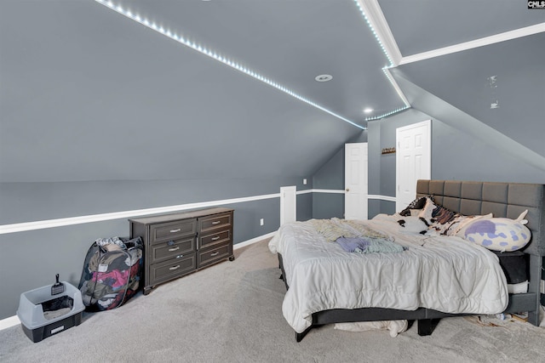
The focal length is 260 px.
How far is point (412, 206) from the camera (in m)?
3.668
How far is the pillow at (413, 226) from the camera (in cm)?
307.2
